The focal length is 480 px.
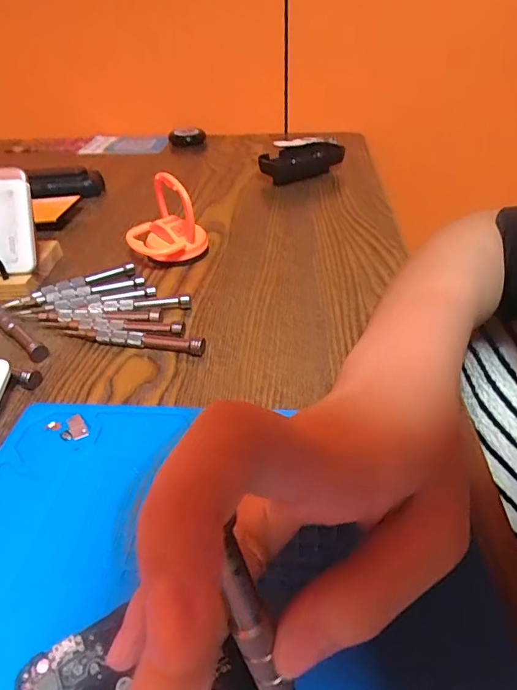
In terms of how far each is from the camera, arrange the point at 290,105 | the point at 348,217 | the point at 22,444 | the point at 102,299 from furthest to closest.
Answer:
1. the point at 290,105
2. the point at 348,217
3. the point at 102,299
4. the point at 22,444

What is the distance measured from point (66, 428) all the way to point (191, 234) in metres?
0.21

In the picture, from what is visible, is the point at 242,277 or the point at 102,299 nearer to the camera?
the point at 102,299

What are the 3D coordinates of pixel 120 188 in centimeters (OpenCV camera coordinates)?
(-17.1, -19.5, 59.1)

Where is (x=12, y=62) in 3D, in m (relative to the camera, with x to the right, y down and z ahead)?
(-0.529, -0.607, 1.022)

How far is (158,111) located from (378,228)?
2.440 feet

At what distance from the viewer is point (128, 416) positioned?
26.4cm

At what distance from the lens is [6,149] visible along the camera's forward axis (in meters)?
0.73

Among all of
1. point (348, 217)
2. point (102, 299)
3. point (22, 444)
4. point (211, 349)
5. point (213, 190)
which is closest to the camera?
point (22, 444)

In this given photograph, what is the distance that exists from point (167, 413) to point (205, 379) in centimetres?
3.7

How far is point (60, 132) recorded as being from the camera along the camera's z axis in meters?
1.19

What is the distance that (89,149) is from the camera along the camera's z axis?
0.73m

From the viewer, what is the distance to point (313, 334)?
32.6 centimetres

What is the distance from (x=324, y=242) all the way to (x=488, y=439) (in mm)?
218

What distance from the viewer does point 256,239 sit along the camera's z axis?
0.46 meters

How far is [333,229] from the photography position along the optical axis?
0.46 m

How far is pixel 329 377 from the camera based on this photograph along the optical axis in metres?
0.29

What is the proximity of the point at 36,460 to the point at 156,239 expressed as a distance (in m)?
0.24

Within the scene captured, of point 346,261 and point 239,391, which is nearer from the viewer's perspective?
point 239,391

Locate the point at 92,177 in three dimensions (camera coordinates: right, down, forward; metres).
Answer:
(-0.198, -0.199, 0.565)

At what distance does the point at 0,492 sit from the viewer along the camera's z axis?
22.7 cm

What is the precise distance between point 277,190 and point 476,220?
0.984ft
